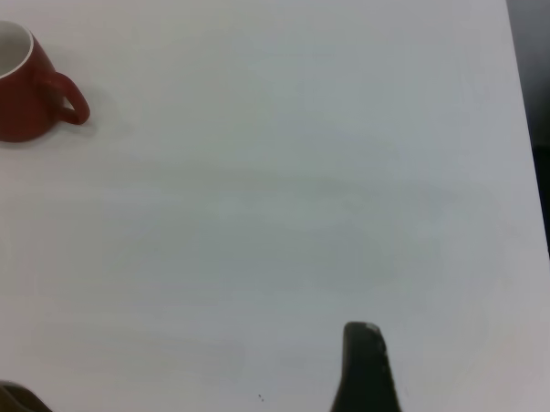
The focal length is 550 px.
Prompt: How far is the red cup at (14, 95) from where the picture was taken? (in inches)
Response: About 19.5 inches

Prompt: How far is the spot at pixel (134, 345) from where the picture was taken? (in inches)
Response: About 18.0 inches

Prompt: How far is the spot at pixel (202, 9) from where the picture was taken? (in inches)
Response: About 25.6 inches

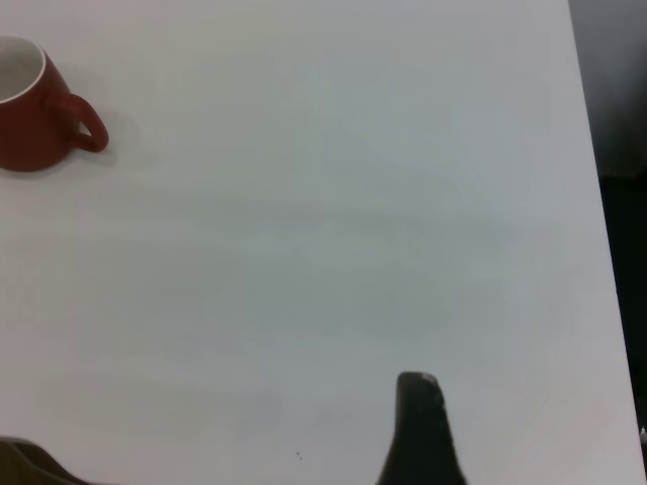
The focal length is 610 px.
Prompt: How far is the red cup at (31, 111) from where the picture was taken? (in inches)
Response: About 19.4 inches

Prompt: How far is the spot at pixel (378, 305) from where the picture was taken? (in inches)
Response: About 19.6 inches

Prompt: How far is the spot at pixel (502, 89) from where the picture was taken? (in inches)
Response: About 24.0 inches

